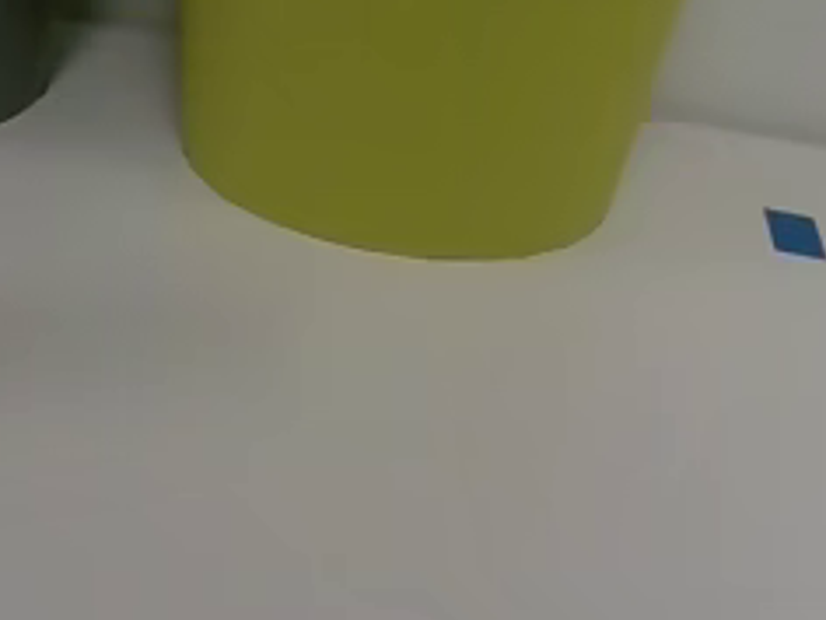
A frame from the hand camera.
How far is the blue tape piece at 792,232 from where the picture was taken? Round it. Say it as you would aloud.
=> fifty centimetres
